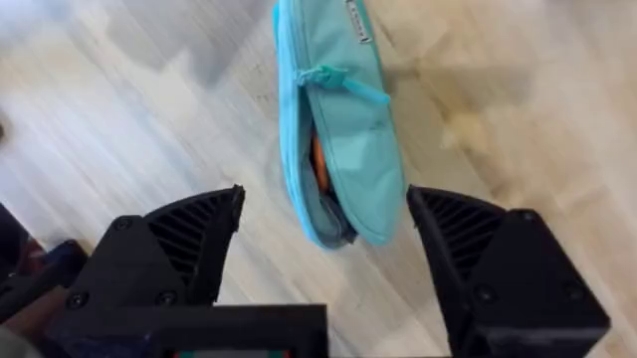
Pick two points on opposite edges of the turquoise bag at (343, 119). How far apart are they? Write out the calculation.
Physical size ≈ 9.3 cm
Edge pixels: (279, 129), (390, 113)
Apparent size = √((390 − 279)² + (129 − 113)²) = 112 px
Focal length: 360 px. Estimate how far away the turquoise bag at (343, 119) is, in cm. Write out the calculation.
Depth = focal length × physical size / apparent size = 360 × 9.3 / 112 = 29.9 cm
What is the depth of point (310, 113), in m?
0.279
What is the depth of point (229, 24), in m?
0.343
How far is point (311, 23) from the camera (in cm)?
25.7
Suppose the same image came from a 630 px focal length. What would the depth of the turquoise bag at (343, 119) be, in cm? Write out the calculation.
Depth = focal length × physical size / apparent size = 630 × 9.3 / 112 = 52.3 cm
